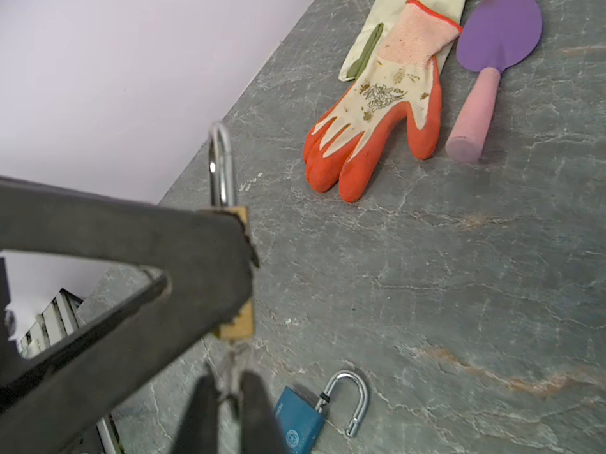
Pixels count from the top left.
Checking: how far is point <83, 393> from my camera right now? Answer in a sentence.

The range from the camera to point <83, 393> is 0.074 metres.

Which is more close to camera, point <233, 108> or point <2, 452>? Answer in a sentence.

Of point <2, 452> and point <233, 108>, the one nearer the lens is point <2, 452>.

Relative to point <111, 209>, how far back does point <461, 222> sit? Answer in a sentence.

Relative to the camera, point <461, 222> is deeper than point <111, 209> by 0.301 metres.

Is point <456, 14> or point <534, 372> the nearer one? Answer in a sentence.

Out of point <456, 14> and point <534, 372>, closest to the camera is point <534, 372>.

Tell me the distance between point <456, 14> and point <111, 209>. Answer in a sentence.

The distance of point <456, 14> from point <111, 209> is about 0.498 metres.

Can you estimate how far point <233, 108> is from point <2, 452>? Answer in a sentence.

The actual distance between point <2, 452> and point <233, 108> is close to 0.626 metres.

